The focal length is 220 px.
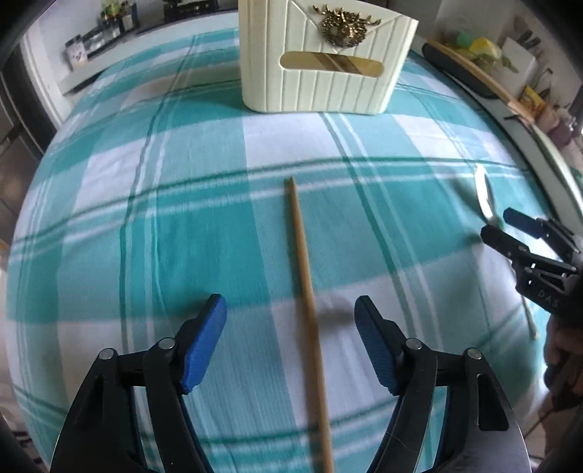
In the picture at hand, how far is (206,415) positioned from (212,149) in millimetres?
190

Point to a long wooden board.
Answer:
(480,74)

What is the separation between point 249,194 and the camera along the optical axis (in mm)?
151

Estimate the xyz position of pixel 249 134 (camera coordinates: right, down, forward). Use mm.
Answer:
(-35, -93, 178)

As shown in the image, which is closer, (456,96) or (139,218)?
(139,218)

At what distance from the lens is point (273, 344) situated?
4.41 inches

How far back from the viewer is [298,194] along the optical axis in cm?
15.3

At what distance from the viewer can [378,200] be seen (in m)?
0.16

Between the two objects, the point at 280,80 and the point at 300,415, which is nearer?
the point at 300,415

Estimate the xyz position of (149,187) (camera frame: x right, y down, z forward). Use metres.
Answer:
(-0.110, -0.042, 0.149)

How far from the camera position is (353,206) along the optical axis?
0.500 feet

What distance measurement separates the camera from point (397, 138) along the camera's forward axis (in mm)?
195

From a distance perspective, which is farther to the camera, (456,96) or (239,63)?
(456,96)

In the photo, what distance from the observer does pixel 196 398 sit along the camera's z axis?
9.4cm

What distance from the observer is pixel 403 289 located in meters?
0.13

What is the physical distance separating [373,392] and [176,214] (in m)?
0.17

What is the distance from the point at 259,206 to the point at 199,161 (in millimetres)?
68

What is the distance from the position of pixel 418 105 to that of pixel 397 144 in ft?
0.44
